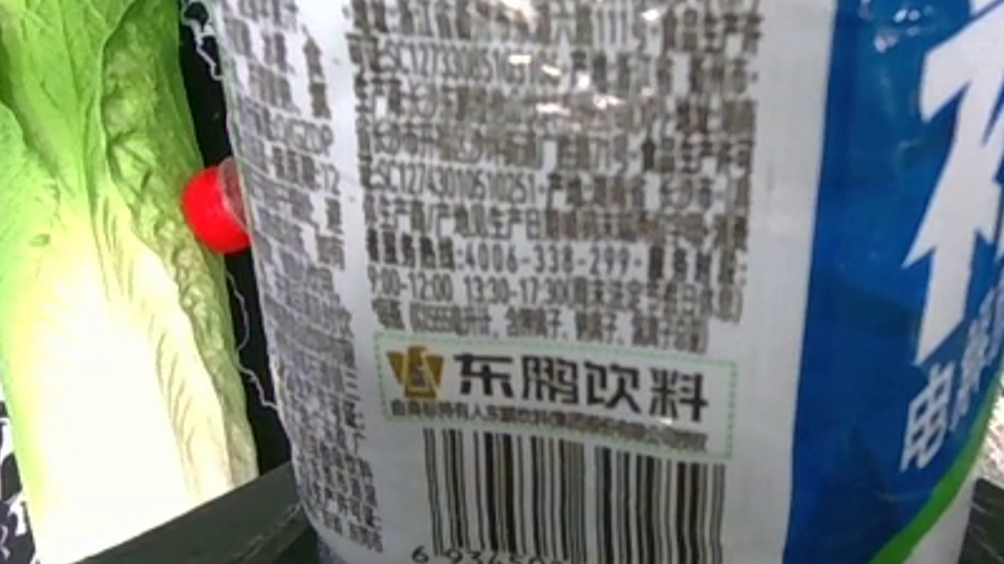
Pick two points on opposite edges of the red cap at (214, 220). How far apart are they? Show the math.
Physical size ≈ 3.0 cm
Endpoints: (197, 175), (227, 253)
Size in pixels = sqrt((227 - 197)^2 + (253 - 175)^2) = 84 px
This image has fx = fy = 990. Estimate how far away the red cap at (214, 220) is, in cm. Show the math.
Depth = focal length * physical size / size in pixels = 990 * 3.0 / 84 = 35.4 cm
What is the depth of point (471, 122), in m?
0.062
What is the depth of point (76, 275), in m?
0.329
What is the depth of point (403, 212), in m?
0.066
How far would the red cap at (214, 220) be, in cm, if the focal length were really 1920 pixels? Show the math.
Depth = focal length * physical size / size in pixels = 1920 * 3.0 / 84 = 68.6 cm
